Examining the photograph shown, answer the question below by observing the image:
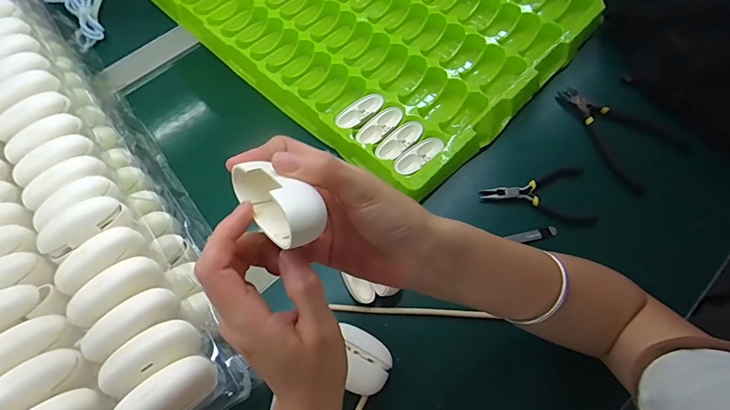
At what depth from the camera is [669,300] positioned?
533 millimetres

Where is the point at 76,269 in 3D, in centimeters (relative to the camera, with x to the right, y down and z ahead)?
(-22.2, 5.0, 32.1)

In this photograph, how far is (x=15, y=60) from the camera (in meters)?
0.420

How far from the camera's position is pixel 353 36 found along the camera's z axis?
1.869ft

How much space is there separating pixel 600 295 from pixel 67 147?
0.464 meters

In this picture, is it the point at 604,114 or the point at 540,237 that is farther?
the point at 604,114

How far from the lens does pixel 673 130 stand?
1.600 ft

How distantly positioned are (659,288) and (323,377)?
50.3 centimetres

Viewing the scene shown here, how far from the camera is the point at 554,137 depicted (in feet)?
1.783

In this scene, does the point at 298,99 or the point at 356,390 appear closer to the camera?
the point at 356,390

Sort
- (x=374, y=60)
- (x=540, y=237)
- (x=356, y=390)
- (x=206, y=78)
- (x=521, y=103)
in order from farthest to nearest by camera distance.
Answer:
(x=206, y=78) → (x=374, y=60) → (x=521, y=103) → (x=540, y=237) → (x=356, y=390)

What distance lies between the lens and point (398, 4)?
0.579 meters

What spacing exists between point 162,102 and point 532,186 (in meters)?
0.929

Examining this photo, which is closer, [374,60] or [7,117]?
[7,117]

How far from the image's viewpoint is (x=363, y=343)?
368mm

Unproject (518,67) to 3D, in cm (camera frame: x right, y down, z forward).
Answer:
(19.0, -17.1, 51.7)

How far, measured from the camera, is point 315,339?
21.4 cm

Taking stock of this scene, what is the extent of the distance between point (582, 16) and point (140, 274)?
1.864ft

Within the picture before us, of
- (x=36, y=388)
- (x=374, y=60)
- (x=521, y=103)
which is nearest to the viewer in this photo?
(x=36, y=388)

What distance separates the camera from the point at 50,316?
1.013 feet

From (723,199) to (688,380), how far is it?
12.63 inches

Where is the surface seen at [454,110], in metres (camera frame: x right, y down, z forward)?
(0.107, -0.114, 0.503)

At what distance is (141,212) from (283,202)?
255 millimetres
